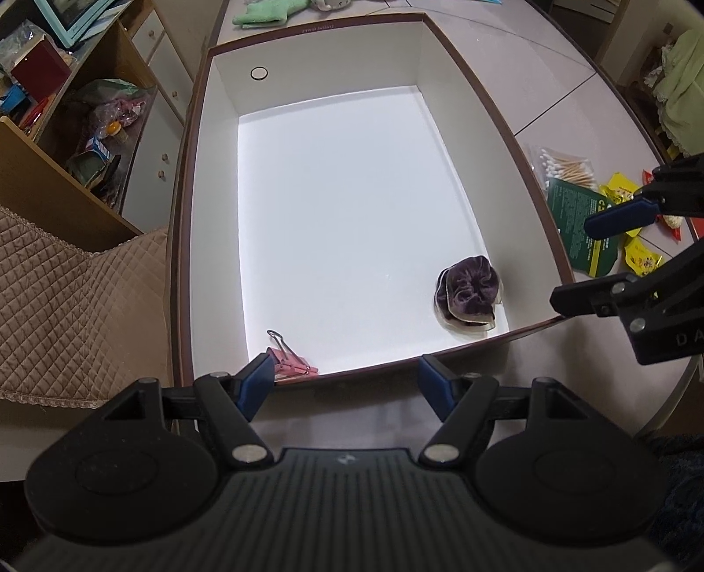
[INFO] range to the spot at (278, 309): 29.7 cm
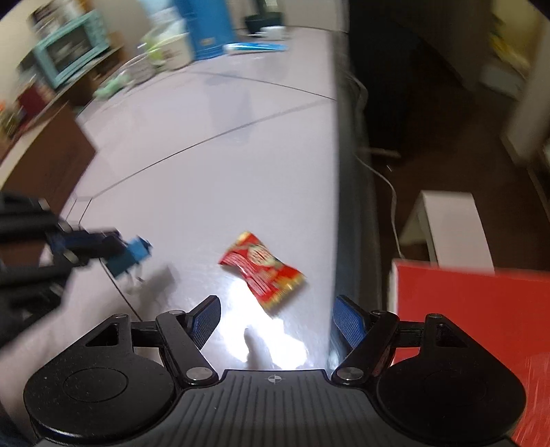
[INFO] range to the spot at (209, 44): 49.7 cm
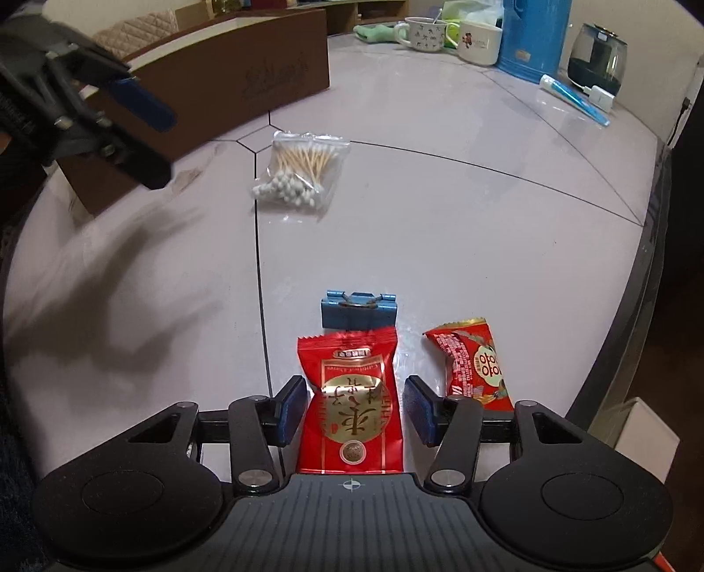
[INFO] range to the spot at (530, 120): 34.0 cm
